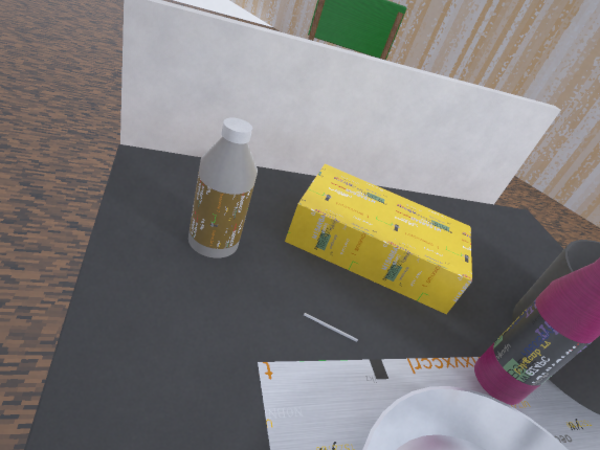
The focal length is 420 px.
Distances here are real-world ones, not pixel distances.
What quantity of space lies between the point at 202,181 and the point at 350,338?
0.772ft

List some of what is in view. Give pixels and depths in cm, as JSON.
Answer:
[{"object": "bottle", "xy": [223, 192], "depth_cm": 44.1}, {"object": "box", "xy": [383, 239], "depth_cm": 51.5}]

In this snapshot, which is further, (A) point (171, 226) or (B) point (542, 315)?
(A) point (171, 226)

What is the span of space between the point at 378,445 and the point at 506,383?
0.595 ft

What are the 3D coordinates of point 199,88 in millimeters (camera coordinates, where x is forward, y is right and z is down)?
(689, -165, -224)

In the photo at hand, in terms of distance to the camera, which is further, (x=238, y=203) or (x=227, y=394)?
(x=238, y=203)

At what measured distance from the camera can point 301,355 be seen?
427 mm

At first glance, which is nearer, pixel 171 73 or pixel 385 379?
pixel 385 379

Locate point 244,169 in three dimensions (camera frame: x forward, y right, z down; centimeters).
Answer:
(43.9, -5.8, -5.9)

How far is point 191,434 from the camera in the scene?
0.337 meters

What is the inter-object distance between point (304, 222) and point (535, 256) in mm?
451

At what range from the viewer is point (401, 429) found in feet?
1.219

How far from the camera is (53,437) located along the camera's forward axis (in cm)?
30.8

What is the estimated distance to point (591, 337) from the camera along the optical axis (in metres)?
0.381

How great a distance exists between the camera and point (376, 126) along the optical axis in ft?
2.588

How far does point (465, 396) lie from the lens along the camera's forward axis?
0.394m

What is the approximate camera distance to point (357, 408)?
397 mm

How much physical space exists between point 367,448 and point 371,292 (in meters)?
0.231
